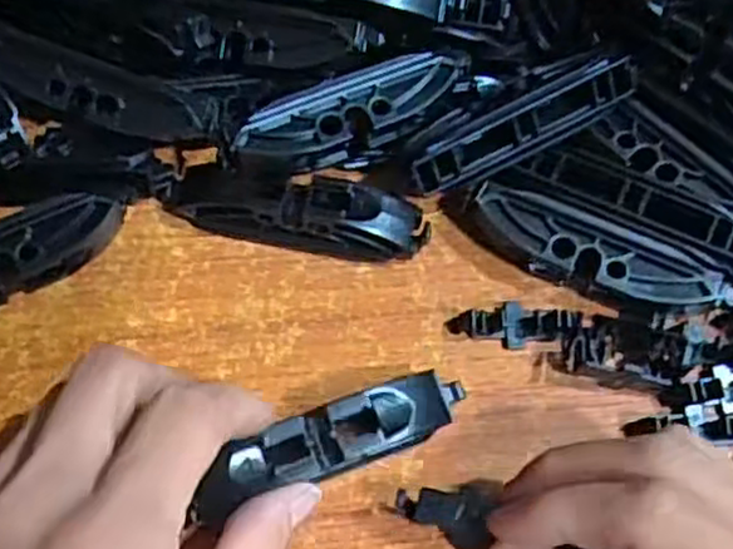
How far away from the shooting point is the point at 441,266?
0.888 ft

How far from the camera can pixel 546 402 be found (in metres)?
0.252

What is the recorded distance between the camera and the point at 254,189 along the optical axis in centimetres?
27.1

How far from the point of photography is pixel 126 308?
25.8 centimetres

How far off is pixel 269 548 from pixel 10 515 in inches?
2.45

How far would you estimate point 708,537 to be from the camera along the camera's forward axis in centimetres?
17.7

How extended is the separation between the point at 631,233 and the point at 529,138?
0.136ft

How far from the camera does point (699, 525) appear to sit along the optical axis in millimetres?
178

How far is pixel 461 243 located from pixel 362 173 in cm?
3.9

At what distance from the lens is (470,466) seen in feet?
0.798

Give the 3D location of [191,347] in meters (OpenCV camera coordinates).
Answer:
(-0.051, 0.021, 0.254)

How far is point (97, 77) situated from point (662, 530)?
0.630ft

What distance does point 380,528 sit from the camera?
0.768ft

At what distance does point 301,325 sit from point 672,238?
11.1 cm

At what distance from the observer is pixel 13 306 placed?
256 mm

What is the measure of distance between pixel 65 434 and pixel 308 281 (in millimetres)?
99

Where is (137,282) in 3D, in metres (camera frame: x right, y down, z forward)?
(-0.069, 0.002, 0.262)

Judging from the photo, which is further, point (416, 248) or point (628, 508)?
point (416, 248)

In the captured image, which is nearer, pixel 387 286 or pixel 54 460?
pixel 54 460

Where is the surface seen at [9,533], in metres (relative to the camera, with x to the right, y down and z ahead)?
(-0.069, 0.050, 0.166)
